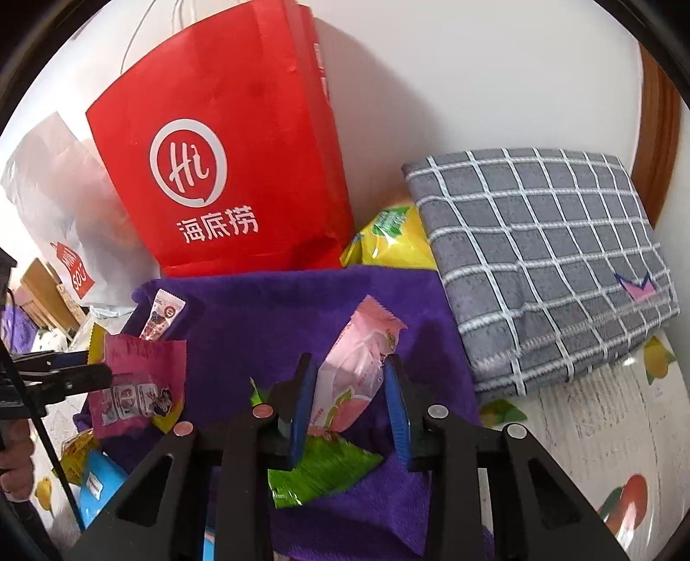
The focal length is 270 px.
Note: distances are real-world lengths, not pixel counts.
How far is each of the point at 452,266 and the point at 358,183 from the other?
6.44 inches

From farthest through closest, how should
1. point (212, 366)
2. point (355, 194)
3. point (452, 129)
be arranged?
point (355, 194), point (452, 129), point (212, 366)

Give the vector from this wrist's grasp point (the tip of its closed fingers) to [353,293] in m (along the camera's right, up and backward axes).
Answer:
(0.002, 0.037, -0.093)

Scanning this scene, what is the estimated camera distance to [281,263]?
242 millimetres

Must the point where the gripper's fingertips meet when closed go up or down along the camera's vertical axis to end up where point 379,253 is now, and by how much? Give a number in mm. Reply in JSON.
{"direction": "up", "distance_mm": 72}

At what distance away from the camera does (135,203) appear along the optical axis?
195mm

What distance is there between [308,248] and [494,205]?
0.177 meters

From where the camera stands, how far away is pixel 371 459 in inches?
5.07

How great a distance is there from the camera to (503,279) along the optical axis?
0.569 feet

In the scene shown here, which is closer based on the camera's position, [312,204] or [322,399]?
[322,399]

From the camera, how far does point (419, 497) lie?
10.6 centimetres

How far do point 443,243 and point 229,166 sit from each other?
17.7 centimetres

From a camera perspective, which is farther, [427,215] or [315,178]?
[427,215]

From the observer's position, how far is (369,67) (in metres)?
0.194

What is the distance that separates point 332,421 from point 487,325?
115 mm

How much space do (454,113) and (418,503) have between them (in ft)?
1.088

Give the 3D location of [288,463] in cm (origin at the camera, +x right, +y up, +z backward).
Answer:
(-1.7, -4.7, -6.1)

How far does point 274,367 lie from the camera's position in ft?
0.660

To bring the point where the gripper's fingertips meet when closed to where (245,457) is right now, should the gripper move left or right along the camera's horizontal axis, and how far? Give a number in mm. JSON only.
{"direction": "left", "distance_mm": 27}

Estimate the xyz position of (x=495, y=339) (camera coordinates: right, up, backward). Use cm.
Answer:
(9.3, -3.0, -15.1)

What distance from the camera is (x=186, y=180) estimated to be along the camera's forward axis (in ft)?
0.592

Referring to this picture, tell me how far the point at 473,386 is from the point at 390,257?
126 mm

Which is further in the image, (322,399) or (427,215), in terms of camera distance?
(427,215)

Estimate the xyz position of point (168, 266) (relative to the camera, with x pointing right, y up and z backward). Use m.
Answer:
(-0.217, 0.032, -0.261)

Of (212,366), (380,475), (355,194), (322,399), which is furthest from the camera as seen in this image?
(355,194)

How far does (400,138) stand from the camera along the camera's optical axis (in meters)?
0.248

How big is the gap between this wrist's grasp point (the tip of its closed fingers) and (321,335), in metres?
0.089
